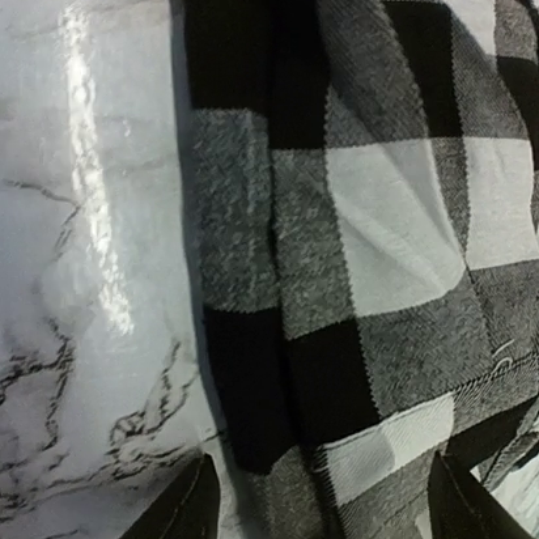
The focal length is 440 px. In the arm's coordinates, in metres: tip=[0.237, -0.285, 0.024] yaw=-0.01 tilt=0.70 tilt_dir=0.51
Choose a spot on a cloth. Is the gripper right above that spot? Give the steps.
Cloth: at (406, 90)
Where the gripper would land: (308, 469)
Offset right in the picture ≈ 0.011 m
Offset up in the picture ≈ 0.084 m
Picture right, in the arm's axes = (cos(yaw), sin(yaw)) = (cos(-0.01), sin(-0.01)) = (1.000, -0.010)
Picture up, in the arm's axes = (-sin(yaw), cos(yaw)) = (0.010, 1.000)
Move = offset right · picture right + offset up · picture up = 0.011 · (1.000, -0.010) + 0.084 · (0.010, 1.000) = (0.012, 0.084) m
Goal = tip + move = (0.237, -0.285) + (0.012, 0.084) = (0.249, -0.201) m
Distance to move = √(0.012² + 0.084²) = 0.085 m
Lined up (within 0.02 m)? 0.085 ≥ 0.02, so no
